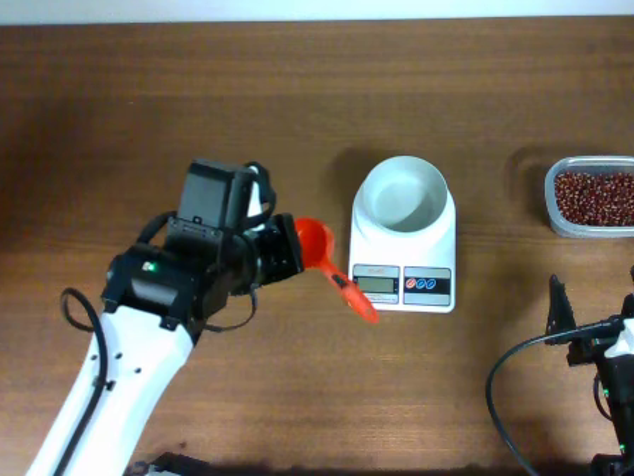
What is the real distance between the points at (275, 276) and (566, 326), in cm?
31.7
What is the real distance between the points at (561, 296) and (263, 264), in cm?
33.5
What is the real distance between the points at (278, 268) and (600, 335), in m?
0.35
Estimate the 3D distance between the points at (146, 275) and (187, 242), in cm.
6.1
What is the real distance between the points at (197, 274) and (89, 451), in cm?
14.4
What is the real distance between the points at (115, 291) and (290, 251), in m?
0.20
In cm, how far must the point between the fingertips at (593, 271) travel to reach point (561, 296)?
6.4
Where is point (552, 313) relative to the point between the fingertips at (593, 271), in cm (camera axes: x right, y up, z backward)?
-5.1, -4.9, 0.8
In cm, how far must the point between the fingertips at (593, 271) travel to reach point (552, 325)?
8.1
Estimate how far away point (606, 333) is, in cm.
69.1
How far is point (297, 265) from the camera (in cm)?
65.6
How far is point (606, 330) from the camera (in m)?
0.69
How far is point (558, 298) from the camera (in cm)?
72.6
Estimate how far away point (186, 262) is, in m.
0.51
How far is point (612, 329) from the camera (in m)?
0.69
